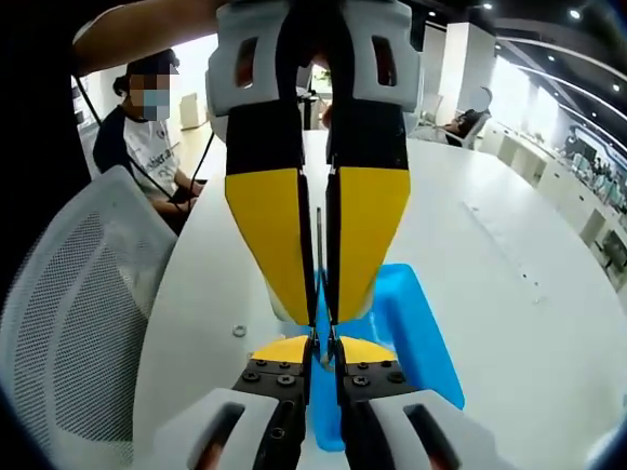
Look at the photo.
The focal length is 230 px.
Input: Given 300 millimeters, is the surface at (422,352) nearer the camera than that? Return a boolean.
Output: true
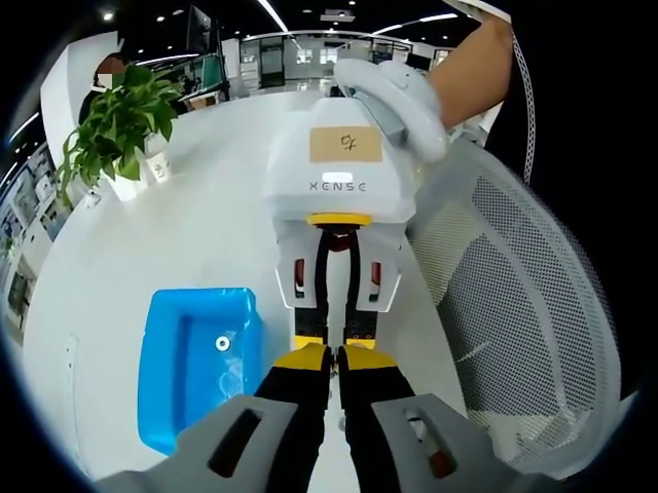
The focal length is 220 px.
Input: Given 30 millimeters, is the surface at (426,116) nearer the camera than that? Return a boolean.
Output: false
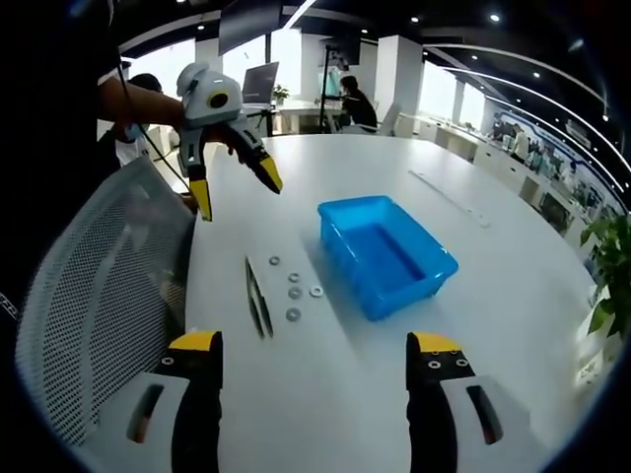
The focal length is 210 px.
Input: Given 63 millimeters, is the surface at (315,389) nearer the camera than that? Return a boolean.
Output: false
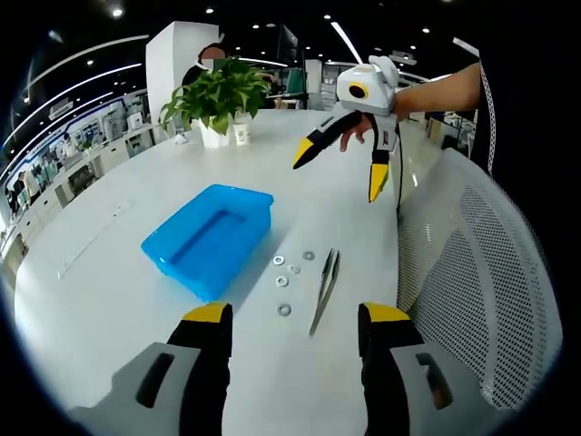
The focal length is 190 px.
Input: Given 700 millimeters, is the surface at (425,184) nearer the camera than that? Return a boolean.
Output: true
